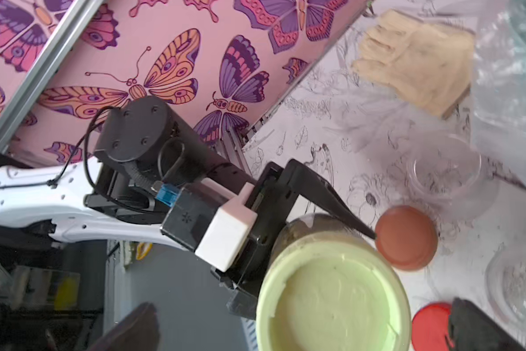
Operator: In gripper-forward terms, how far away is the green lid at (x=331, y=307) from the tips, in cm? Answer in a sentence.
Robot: In the pointing direction, the distance still to close between the jaws and the green lid at (x=331, y=307) is 4.5 centimeters.
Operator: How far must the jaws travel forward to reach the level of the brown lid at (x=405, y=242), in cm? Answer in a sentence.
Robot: The approach depth from the fingertips to the brown lid at (x=405, y=242) is about 25.2 centimeters.
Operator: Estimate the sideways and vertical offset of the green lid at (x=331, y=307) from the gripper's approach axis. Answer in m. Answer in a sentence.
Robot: In the end effector's frame, pointing the fingers straight at the green lid at (x=331, y=307) calls for a shift of 0.015 meters to the right and 0.053 meters down.
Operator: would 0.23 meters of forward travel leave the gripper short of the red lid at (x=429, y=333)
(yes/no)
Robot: no
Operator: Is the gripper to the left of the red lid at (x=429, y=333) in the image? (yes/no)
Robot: yes
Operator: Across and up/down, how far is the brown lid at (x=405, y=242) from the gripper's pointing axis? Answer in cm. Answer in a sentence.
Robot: The alignment correction needed for the brown lid at (x=405, y=242) in the gripper's own frame is 13.9 centimeters to the right and 20.0 centimeters down.
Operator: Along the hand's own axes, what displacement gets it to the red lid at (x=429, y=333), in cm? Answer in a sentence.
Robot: In the gripper frame, the offset from the fingertips to the red lid at (x=429, y=333) is 14.5 centimeters to the right, 24.2 centimeters down and 15.9 centimeters forward.
